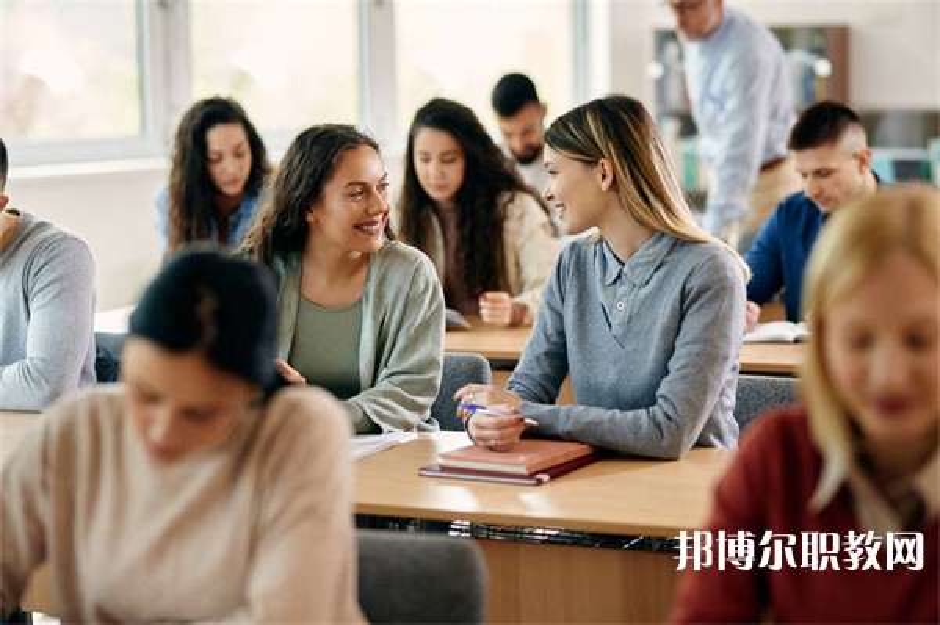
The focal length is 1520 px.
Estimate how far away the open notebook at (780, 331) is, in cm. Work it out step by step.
Endpoints: (746, 333), (809, 333)
Real size: about 16.4 cm
Size in the image = 809 - 746 = 63 px
Distance from the camera = focal length * real size / size in the image = 1520 * 16.4 / 63 = 395.7 cm
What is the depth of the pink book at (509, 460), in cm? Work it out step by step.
Endpoints: (438, 455), (589, 454)
Real size: about 26.5 cm
Size in the image = sqrt((589 - 438)^2 + (455 - 454)^2) = 151 px
Distance from the camera = focal length * real size / size in the image = 1520 * 26.5 / 151 = 266.8 cm
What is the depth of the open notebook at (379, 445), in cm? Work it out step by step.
Endpoints: (350, 455), (417, 433)
Real size: about 13.8 cm
Size in the image = sqrt((417 - 350)^2 + (455 - 433)^2) = 71 px
Distance from the camera = focal length * real size / size in the image = 1520 * 13.8 / 71 = 295.4 cm
